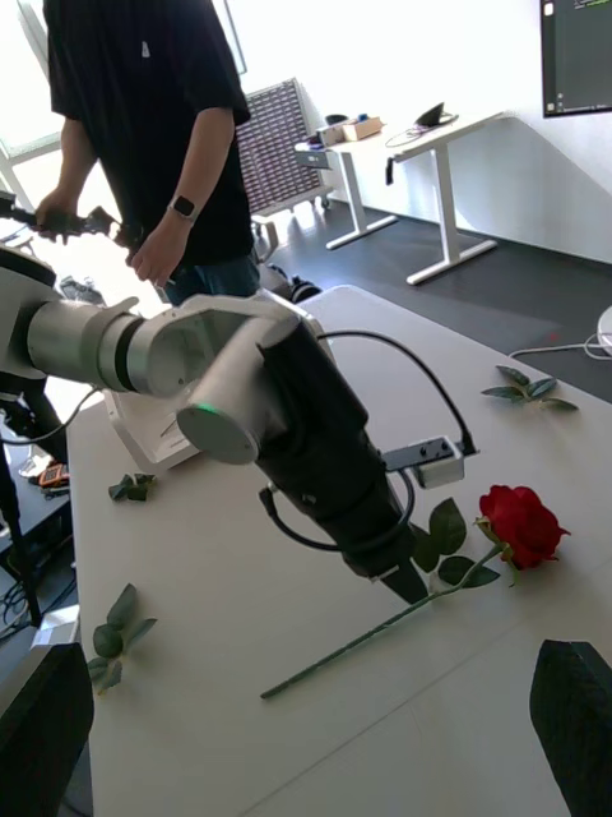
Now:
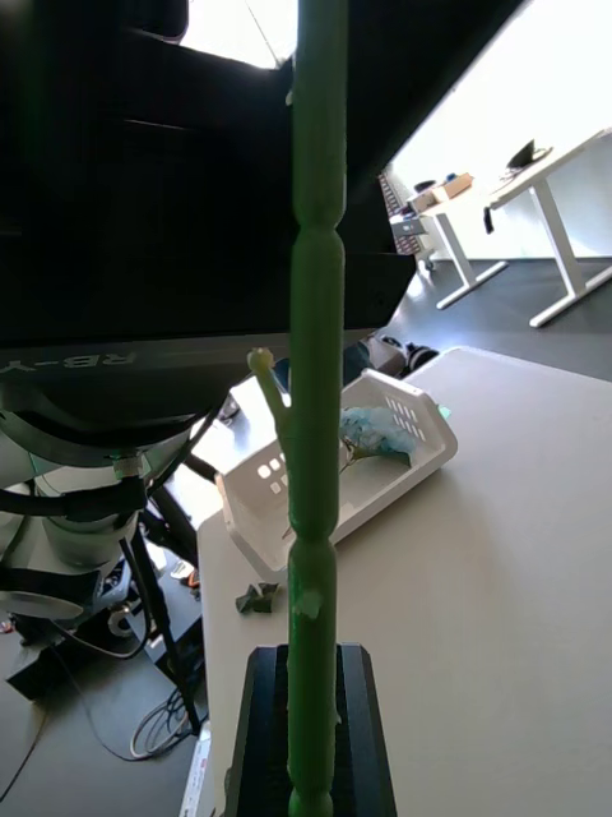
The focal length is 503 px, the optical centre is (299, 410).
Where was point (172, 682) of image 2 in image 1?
[12, 577]
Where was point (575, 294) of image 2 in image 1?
[450, 261]
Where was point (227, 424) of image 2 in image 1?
hidden
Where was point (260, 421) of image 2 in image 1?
hidden
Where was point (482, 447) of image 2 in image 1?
[355, 376]
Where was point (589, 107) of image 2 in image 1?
[496, 86]
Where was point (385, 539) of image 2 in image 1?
hidden
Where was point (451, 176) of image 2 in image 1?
[363, 117]
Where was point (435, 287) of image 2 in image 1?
[327, 227]
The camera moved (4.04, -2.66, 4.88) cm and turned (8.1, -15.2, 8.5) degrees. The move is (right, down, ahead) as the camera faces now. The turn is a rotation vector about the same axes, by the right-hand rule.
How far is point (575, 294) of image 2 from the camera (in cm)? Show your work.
Match in image 1: (450, 261)
Lens distortion: small
Without the rotation = (450, 261) rotated by (-8.1, 15.2, -8.5) degrees = (581, 291)
Parallax in x = 581 - 575 = 6 px, too small to triangulate
Depth by eye ≈ 261.0 cm
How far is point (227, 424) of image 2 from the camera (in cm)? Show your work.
Match in image 1: hidden, so can't triangulate
Depth by eye ≈ 438.0 cm
